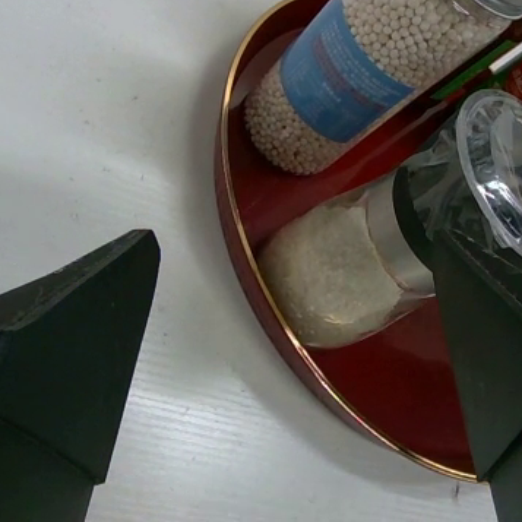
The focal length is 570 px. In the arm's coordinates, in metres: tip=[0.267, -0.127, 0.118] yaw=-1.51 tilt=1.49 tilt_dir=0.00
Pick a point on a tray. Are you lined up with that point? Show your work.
Tray: at (388, 383)
Where the gripper would land if it went straight down: (137, 346)
Error right in the image ≈ 0.126 m
Error up in the image ≈ 0.003 m
Image right, in the arm's axes = (cos(yaw), sin(yaw)) = (cos(-1.51), sin(-1.51)) = (0.061, -0.998)
Image up, in the arm's axes = (-sin(yaw), cos(yaw)) = (0.998, 0.061)
Move = error right × image right + error up × image up = 0.126 × (0.061, -0.998) + 0.003 × (0.998, 0.061) = (0.011, -0.126) m
New position = tip + move = (0.267, -0.127) + (0.011, -0.126) = (0.278, -0.253) m
Length of the move = √(0.011² + (-0.126)²) = 0.126 m
Lined up (within 0.02 m)? 0.126 ≥ 0.02, so no
